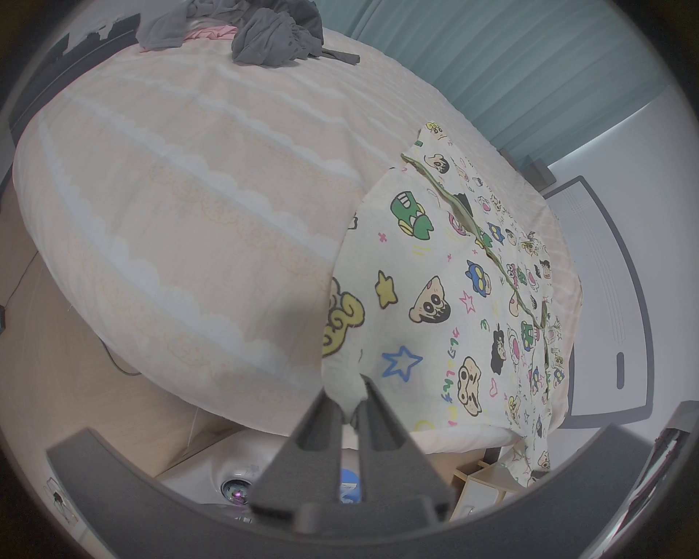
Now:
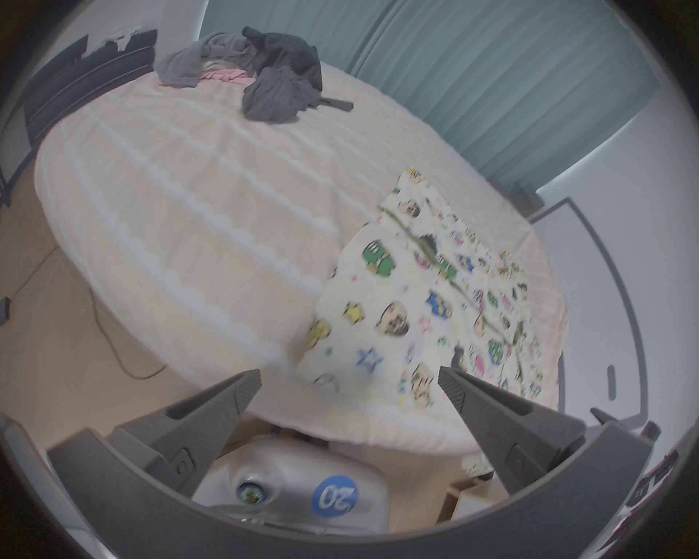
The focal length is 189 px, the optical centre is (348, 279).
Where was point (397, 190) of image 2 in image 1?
[419, 143]
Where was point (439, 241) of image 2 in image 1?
[470, 203]
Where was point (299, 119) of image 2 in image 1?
[299, 64]
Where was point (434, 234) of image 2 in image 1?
[466, 195]
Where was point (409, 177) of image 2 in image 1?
[429, 131]
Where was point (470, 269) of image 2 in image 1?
[500, 239]
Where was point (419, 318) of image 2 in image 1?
[462, 294]
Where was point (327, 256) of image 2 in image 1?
[346, 208]
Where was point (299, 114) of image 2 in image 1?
[299, 61]
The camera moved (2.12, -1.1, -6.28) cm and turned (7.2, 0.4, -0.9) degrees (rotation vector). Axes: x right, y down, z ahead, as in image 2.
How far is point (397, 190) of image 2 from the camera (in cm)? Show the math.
Match in image 1: (419, 143)
Lens distortion: too large to triangulate
Depth ≈ 33.5 cm
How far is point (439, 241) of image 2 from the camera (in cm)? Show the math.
Match in image 1: (470, 203)
Lens distortion: too large to triangulate
Depth ≈ 33.5 cm
